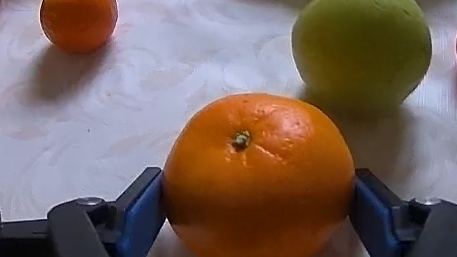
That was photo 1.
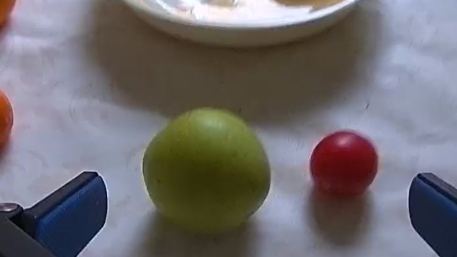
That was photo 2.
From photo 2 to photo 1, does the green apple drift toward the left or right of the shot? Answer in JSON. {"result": "right"}
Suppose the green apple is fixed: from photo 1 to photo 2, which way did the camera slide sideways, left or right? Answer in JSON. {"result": "right"}
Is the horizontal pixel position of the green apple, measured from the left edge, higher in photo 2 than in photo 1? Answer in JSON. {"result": "no"}
